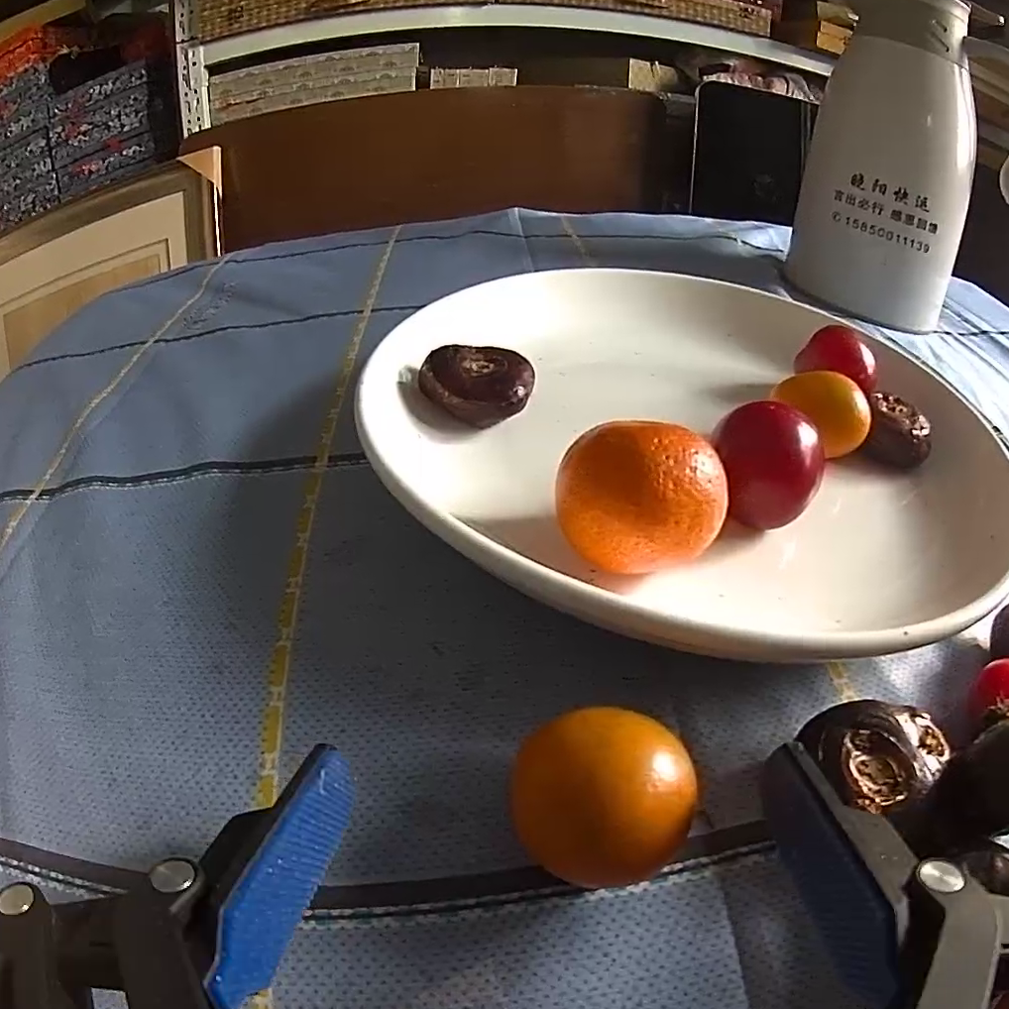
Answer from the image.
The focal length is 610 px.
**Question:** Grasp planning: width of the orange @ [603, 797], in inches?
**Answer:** about 1.5 in

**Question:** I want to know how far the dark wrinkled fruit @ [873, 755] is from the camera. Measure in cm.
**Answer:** about 12.5 cm

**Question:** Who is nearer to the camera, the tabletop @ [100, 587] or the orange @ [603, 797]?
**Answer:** the orange

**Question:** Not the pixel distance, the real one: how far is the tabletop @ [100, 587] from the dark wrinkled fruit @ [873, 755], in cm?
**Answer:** about 24.5 cm

